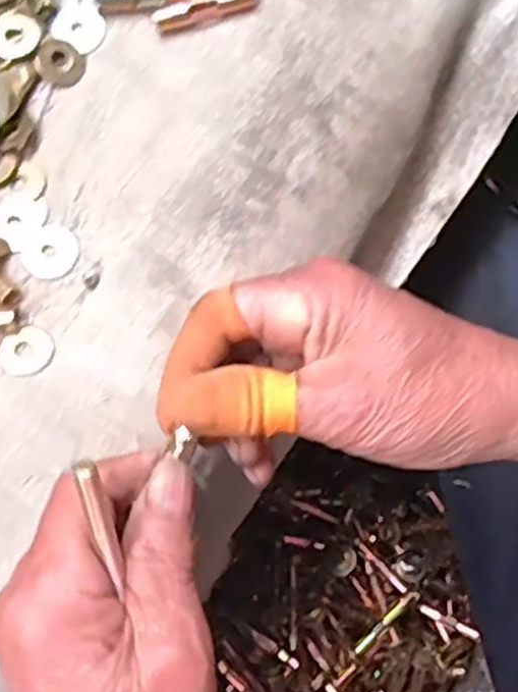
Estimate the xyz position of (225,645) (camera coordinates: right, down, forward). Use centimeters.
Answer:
(-2.4, 21.4, 54.4)

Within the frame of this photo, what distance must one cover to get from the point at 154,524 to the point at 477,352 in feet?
0.394

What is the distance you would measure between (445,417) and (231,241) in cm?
12.3

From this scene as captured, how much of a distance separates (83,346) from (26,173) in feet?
0.272

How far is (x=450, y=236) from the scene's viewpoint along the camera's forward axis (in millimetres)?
933

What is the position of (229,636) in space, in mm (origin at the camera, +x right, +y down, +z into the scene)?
(-21, 208, 546)

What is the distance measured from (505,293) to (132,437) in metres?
0.272

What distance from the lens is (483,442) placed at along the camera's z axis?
0.847 feet

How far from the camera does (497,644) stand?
0.454 metres

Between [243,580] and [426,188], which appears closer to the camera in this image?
[426,188]

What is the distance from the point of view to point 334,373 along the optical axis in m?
0.255

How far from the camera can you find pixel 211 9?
1.146 ft

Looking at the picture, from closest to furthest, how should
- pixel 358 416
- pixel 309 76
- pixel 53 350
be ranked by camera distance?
pixel 358 416 < pixel 53 350 < pixel 309 76

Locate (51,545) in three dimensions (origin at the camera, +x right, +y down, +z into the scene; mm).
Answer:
(-61, 59, 226)

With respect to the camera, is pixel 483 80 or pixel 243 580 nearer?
pixel 483 80

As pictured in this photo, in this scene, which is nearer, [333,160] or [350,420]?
[350,420]

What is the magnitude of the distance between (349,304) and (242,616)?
0.362 metres

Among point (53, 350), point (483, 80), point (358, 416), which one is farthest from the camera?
point (483, 80)

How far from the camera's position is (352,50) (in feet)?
1.151

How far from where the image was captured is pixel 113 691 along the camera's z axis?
21.2 centimetres

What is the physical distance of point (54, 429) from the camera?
0.300 meters

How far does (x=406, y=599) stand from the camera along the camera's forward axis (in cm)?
55.6

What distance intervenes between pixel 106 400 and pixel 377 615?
1.122ft
